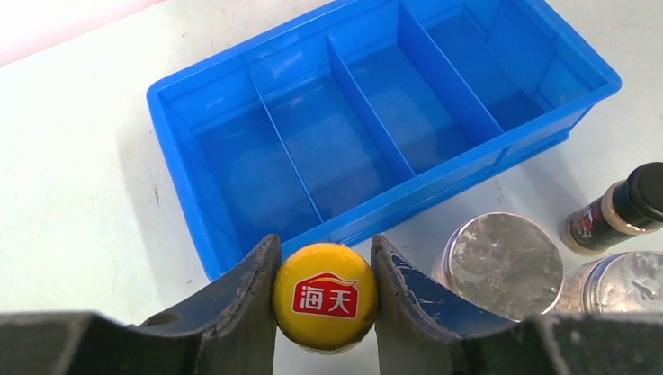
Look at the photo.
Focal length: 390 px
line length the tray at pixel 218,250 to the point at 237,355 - 233mm
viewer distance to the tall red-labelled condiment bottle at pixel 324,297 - 114mm
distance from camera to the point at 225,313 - 75mm
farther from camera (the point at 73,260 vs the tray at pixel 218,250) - The point at 73,260
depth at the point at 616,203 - 258mm
